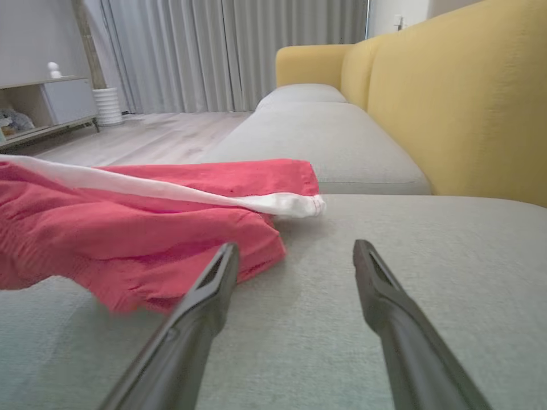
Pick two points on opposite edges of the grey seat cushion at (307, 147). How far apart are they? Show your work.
Physical size ~ 49.3 cm
Endpoints: (216, 146), (402, 149)
Size in the image = sqrt((402 - 216)**2 + (149 - 146)**2) = 186 px
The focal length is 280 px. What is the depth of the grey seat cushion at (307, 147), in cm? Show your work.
Distance = focal length * physical size / size in the image = 280 * 49.3 / 186 = 74.2 cm
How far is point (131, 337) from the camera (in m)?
0.199
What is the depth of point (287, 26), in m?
3.031
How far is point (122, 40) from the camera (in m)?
3.144
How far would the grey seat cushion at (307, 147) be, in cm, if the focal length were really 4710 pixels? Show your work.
Distance = focal length * physical size / size in the image = 4710 * 49.3 / 186 = 1248.4 cm
